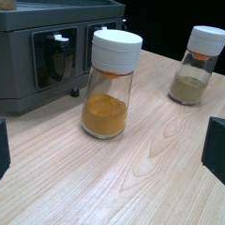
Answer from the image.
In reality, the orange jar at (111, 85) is 0.058 meters wide.
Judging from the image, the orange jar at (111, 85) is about 0.147 meters long.
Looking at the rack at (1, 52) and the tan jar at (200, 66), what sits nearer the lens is the rack.
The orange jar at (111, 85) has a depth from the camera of 0.258 meters.
